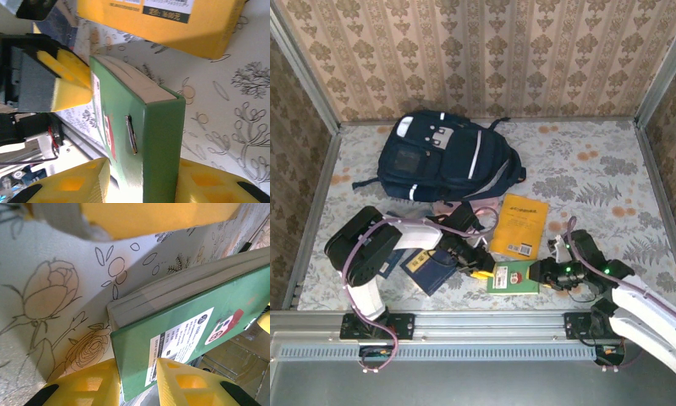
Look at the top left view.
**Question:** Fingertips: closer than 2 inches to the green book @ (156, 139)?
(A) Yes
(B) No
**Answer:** A

